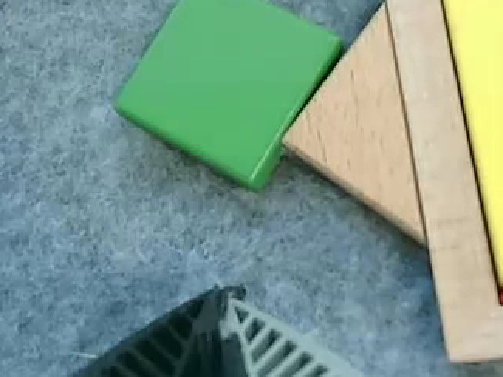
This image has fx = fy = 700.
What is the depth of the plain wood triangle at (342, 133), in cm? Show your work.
Actual size ≈ 2.4 cm
Edge pixels: (285, 143), (404, 123)
Apparent size = sqrt((404 - 285)^2 + (143 - 123)^2) = 121 px
Distance from the camera = focal length * actual size / apparent size = 700 * 2.4 / 121 = 13.9 cm
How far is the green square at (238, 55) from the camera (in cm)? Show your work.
Actual size ≈ 3.5 cm
Edge pixels: (186, 150), (268, 3)
Apparent size = sqrt((268 - 186)^2 + (150 - 3)^2) = 168 px
Distance from the camera = focal length * actual size / apparent size = 700 * 3.5 / 168 = 14.6 cm
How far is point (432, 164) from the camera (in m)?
0.132
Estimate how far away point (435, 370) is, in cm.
13.5
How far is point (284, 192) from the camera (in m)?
0.149
